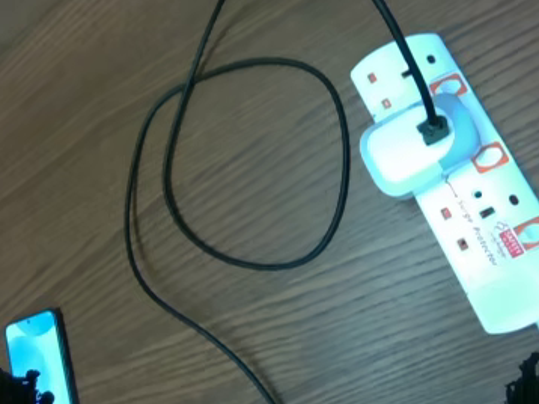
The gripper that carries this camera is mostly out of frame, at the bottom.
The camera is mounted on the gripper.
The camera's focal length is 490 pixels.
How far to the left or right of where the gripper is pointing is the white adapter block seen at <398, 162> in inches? right: 3.0
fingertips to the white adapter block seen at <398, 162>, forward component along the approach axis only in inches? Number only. 8.7
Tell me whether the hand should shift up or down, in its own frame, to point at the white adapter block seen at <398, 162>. down
